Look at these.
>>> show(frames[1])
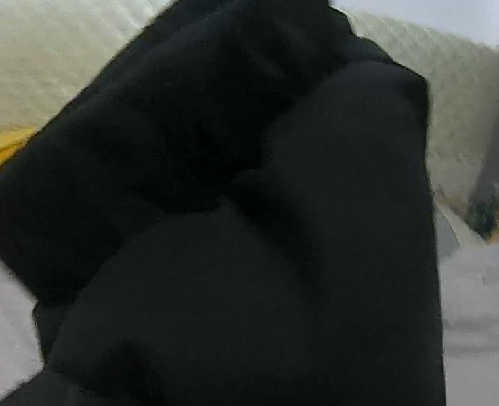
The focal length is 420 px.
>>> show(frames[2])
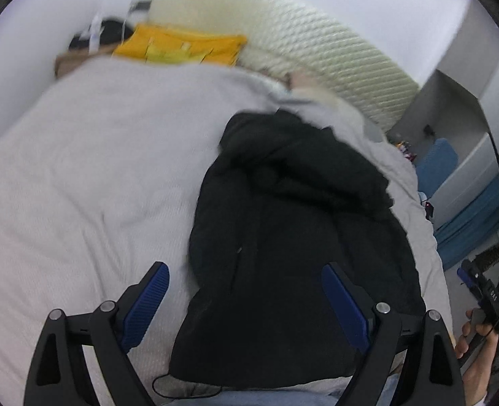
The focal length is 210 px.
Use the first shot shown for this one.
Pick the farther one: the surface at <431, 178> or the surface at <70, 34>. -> surface at <431, 178>
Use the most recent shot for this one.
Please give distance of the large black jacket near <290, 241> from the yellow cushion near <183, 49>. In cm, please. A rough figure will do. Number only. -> 91
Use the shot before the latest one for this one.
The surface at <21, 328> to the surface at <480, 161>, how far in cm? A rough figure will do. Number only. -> 122
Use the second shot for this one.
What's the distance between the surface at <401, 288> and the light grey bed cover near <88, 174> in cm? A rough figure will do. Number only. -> 64
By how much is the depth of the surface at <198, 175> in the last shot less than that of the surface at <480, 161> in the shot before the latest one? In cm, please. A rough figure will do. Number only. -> 74
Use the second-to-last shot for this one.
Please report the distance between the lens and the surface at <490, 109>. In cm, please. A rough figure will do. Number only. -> 105
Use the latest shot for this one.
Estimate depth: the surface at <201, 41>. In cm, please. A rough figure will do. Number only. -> 75
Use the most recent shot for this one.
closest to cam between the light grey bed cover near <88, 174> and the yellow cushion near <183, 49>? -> light grey bed cover
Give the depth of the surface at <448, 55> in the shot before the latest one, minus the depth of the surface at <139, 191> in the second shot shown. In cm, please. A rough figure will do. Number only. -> 66
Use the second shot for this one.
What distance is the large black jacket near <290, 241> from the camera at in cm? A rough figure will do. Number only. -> 30
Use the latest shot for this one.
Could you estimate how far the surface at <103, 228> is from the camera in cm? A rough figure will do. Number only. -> 25
